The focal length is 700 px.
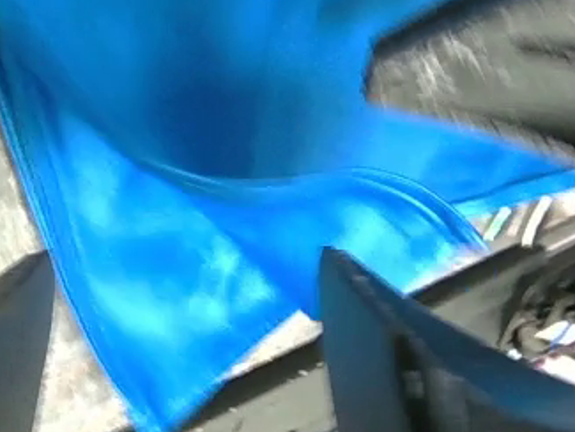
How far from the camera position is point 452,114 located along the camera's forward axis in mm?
177

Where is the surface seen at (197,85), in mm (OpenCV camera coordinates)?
(-25, -35, 186)

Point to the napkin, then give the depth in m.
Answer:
(167, 340), 0.239 m

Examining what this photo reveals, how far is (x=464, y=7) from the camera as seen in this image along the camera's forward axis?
16.8 centimetres

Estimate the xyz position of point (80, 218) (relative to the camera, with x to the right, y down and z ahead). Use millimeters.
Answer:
(-57, 1, 185)

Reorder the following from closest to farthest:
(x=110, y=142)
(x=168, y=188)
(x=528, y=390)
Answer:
(x=528, y=390) < (x=110, y=142) < (x=168, y=188)

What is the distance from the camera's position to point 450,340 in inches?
4.07

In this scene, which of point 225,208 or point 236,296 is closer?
point 225,208

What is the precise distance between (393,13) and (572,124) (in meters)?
0.073

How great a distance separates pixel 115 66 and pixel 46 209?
0.137 feet

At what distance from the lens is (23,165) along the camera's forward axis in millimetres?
162

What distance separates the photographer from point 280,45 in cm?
19.8

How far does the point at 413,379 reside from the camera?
9.4 cm

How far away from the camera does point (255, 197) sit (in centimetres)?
21.9

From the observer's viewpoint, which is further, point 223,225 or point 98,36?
point 223,225

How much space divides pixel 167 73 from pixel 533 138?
0.092 metres

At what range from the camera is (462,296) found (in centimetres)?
40.9

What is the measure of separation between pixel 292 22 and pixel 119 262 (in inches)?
3.41
